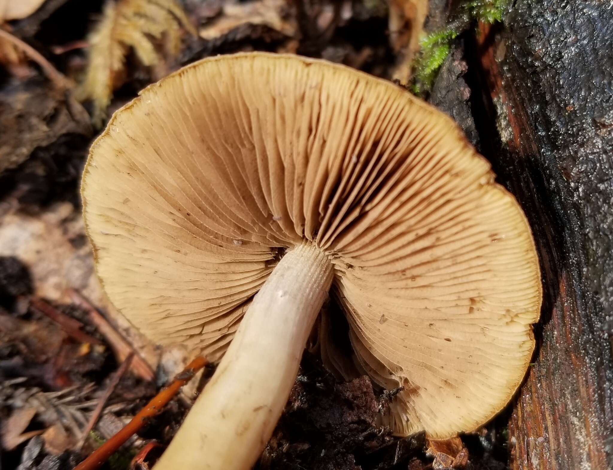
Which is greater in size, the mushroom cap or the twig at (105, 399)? The bigger one is the mushroom cap.
